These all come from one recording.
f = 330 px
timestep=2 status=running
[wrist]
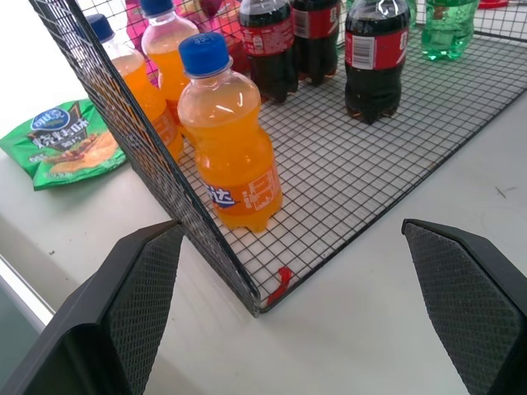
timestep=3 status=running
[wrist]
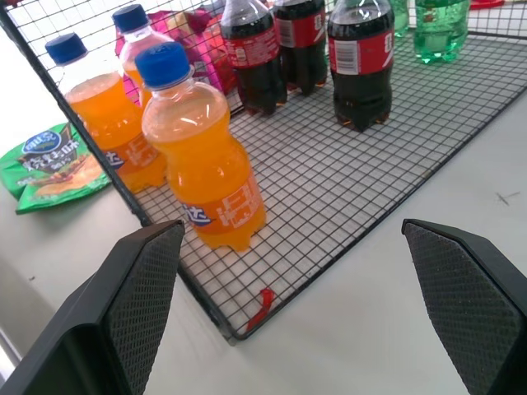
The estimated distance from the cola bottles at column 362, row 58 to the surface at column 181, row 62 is 180 mm.
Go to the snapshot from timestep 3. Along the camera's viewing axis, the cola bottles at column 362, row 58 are 287 mm out.
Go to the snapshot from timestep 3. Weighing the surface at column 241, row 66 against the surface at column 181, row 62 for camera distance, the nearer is the surface at column 181, row 62.
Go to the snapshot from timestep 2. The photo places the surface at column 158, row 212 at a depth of 324 mm.
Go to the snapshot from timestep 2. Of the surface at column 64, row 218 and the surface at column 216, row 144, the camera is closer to the surface at column 216, row 144.
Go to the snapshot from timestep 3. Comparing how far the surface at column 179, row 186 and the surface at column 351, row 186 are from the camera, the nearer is the surface at column 179, row 186.
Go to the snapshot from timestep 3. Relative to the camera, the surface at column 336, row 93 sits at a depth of 329 mm.
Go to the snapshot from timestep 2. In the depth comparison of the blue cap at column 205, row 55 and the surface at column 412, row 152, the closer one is the blue cap at column 205, row 55.
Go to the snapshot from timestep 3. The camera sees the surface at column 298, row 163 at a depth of 331 mm.
